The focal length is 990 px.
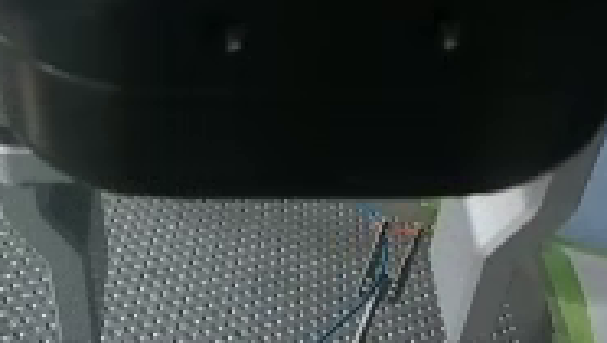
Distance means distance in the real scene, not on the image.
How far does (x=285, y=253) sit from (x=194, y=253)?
9.4cm

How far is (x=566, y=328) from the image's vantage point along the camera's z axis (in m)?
0.963

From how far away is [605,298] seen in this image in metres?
1.038

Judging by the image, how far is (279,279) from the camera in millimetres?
898

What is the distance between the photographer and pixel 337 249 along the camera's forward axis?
97.6 centimetres

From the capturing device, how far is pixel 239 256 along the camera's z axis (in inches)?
35.96

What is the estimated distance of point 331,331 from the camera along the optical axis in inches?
33.32

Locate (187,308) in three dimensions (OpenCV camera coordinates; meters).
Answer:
(-0.096, 0.114, 0.818)

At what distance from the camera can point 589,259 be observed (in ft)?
3.646

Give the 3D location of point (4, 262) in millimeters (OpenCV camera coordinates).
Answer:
(-248, 75, 805)

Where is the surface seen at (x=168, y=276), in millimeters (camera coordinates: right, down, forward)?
(-117, 90, 852)

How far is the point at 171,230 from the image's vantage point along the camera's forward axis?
3.030 ft

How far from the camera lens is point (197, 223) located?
94.5cm

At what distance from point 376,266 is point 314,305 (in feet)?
0.612
